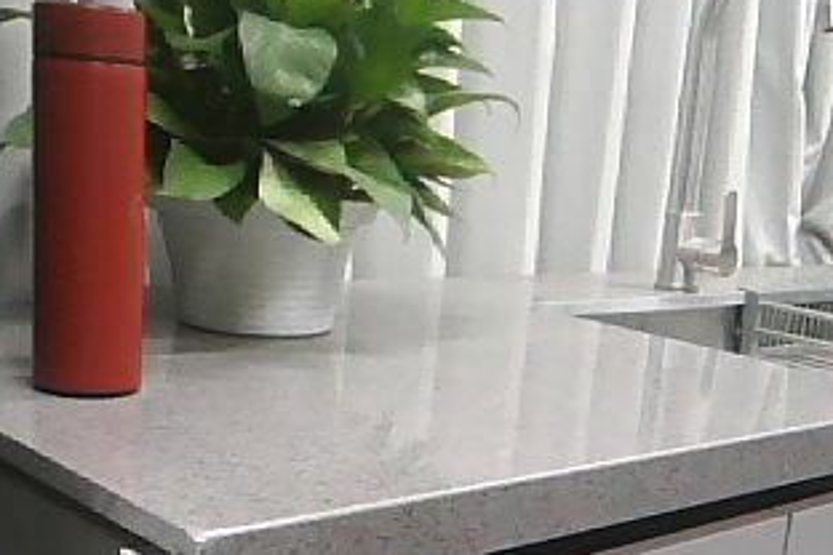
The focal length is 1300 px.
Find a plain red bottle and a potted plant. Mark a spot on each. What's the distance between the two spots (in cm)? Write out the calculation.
Plain red bottle: at (92, 201), depth ~ 82.0 cm
Potted plant: at (262, 110), depth ~ 100.1 cm
Offset in the image plane ~ 13.2 cm
Depth offset = 100.1 - 82.0 = 18.1 cm
Distance = sqrt(offset in the image plane**2 + depth offset**2) = sqrt(13.2**2 + 18.1**2) = 22.4 cm
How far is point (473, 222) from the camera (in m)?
1.606
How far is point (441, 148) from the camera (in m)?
1.169
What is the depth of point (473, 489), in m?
0.739
